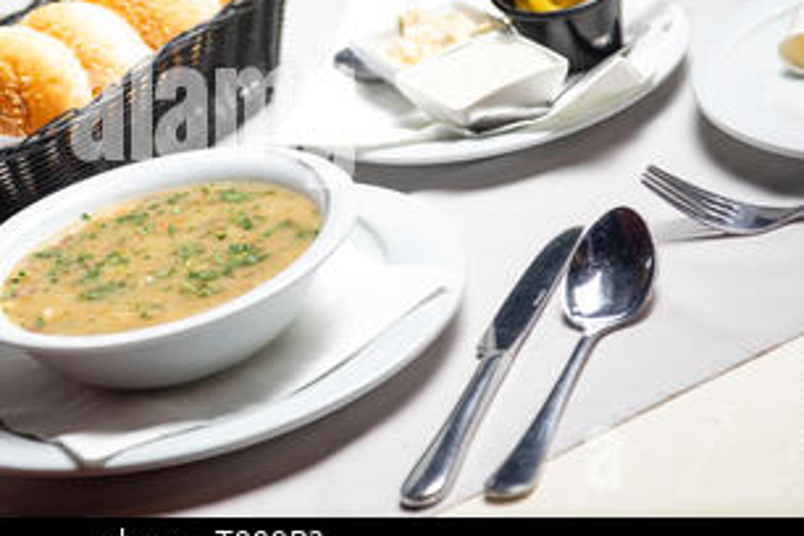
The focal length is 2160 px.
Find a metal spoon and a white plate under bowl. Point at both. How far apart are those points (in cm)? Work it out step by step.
Metal spoon: pixel (592, 313), depth ≈ 94.1 cm
White plate under bowl: pixel (243, 429), depth ≈ 89.8 cm
Offset across the image ≈ 15.9 cm
Depth offset = 94.1 − 89.8 = 4.3 cm
Distance = √(offset across the image² + depth offset²) = √(15.9² + 4.3²) = 16.5 cm
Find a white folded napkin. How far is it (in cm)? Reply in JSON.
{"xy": [190, 405], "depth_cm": 93.3}
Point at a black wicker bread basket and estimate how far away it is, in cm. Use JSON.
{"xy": [124, 101], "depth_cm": 111.9}
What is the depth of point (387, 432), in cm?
91.2
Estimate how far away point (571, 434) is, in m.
0.877
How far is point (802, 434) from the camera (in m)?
0.852
